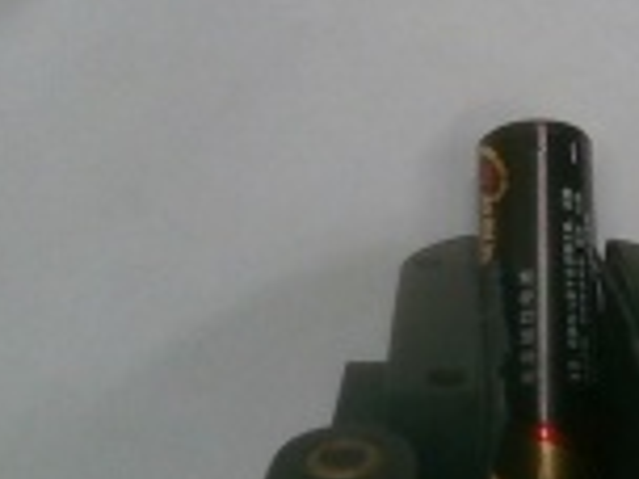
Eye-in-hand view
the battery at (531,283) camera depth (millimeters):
89
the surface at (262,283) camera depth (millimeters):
116
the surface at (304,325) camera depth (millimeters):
114
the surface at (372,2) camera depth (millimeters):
128
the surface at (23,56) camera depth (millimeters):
125
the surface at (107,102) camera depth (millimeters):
123
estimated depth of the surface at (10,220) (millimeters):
118
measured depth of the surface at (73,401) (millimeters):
111
